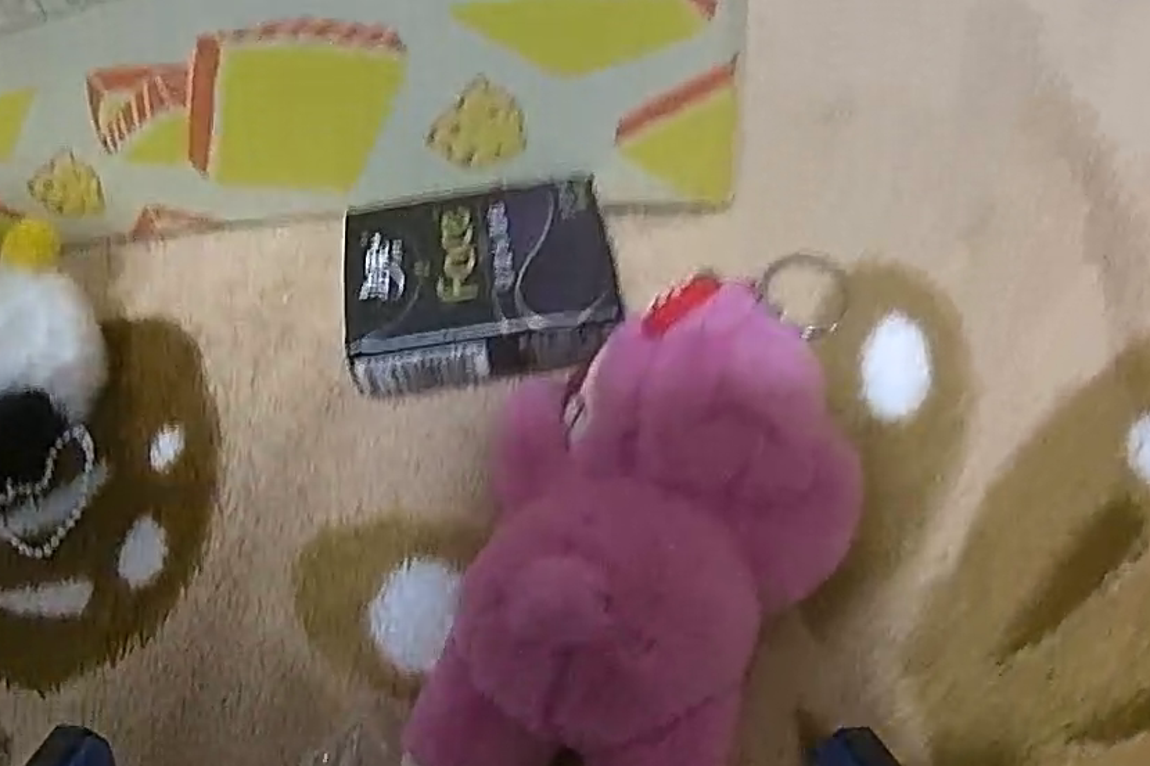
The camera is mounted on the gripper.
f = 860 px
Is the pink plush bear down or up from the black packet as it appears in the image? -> Down.
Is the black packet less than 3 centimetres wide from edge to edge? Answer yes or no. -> No.
